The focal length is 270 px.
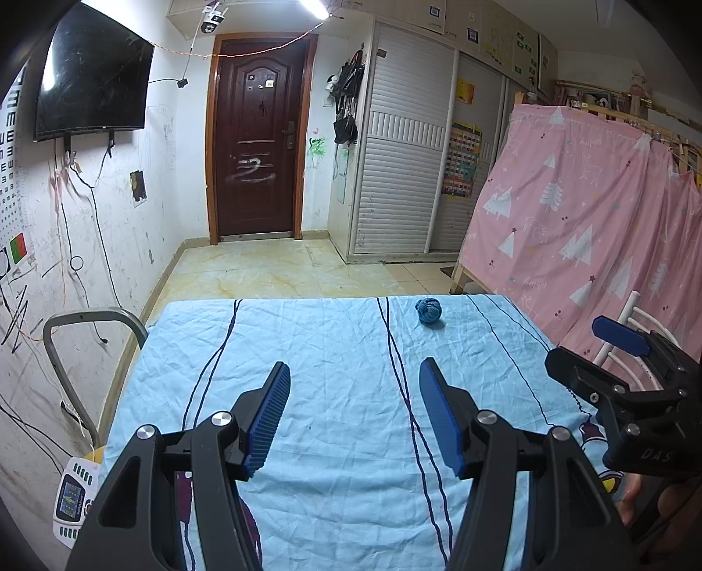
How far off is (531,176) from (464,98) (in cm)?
105.3

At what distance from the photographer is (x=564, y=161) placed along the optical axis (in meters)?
1.01

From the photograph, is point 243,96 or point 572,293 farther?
point 243,96

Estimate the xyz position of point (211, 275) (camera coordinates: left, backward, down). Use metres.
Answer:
(1.061, -1.828, -0.183)

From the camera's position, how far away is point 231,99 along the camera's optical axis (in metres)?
1.67

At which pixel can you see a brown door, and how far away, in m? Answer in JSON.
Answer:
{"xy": [259, 145], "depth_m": 2.012}

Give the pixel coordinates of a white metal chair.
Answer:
(628, 307)

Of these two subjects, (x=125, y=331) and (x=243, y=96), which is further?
(x=243, y=96)

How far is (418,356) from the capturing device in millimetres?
308

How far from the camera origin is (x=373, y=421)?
22.9cm

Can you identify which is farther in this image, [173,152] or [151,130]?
[173,152]

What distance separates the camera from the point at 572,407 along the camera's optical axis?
0.24 metres

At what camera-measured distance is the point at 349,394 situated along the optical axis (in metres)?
0.25

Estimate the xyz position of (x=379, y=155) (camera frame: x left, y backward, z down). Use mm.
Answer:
(-195, -1755, -1045)

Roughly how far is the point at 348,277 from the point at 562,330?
1474mm

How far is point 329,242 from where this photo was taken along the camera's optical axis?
8.354 ft

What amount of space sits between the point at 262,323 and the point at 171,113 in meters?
2.30

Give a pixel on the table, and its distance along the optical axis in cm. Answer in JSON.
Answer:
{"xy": [324, 343], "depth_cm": 31.1}

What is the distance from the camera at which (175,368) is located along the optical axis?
240 mm

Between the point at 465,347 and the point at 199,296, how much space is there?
1716 mm

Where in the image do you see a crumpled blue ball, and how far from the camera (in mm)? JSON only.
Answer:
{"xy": [428, 311], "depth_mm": 354}
